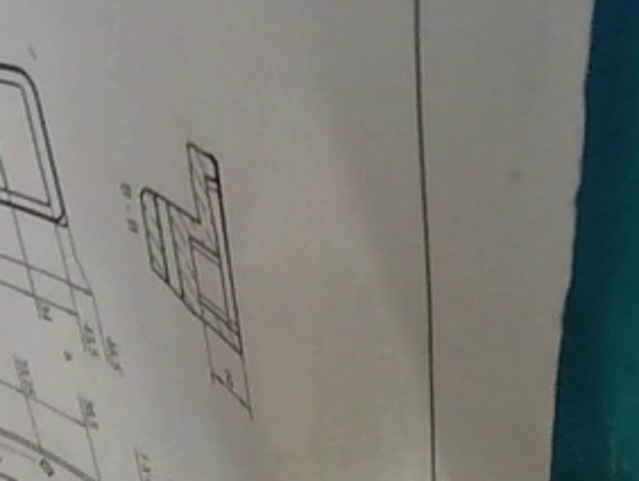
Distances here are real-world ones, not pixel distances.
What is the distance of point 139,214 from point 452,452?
0.044 metres

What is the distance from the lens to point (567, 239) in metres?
0.070

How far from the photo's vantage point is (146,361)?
115 millimetres

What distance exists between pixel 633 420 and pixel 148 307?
2.30 inches

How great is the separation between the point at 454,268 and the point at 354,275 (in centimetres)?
1.0

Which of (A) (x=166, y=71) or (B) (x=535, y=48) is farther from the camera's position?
(A) (x=166, y=71)

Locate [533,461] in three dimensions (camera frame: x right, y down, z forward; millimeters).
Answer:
(19, 20, 80)

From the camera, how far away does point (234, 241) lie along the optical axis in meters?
0.091

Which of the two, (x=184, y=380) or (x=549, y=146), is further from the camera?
(x=184, y=380)

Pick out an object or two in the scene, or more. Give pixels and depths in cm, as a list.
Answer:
- white sheet (143, 69): 9.2 cm

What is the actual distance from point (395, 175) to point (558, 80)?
1.7 cm

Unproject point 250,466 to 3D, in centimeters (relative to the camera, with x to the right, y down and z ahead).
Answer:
(-0.8, 2.7, 10.5)

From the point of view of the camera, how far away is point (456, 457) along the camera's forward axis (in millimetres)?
85

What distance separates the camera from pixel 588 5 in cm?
6.2

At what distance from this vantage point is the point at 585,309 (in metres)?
0.075

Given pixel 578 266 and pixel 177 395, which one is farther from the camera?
pixel 177 395

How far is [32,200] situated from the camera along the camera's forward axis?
0.380 feet

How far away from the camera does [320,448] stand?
95 mm
